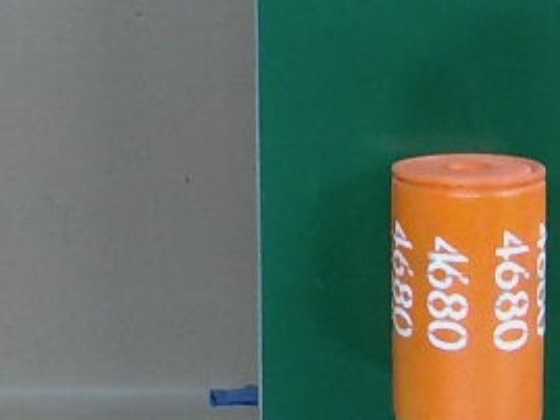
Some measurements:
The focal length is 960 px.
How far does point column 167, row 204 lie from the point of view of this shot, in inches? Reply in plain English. Point column 167, row 204 appears at a camera distance of 15.0 inches.
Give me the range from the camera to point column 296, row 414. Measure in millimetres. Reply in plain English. In camera coordinates, point column 296, row 414 has a depth of 326 millimetres.
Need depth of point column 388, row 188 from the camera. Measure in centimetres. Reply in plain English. The distance between the lens and point column 388, row 188 is 30.9 centimetres.
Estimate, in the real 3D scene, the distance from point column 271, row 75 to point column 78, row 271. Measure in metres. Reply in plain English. A straight line from point column 271, row 75 to point column 78, row 271 would be 0.135 metres long.
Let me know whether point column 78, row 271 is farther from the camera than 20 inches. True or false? False
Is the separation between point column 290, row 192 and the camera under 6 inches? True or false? False
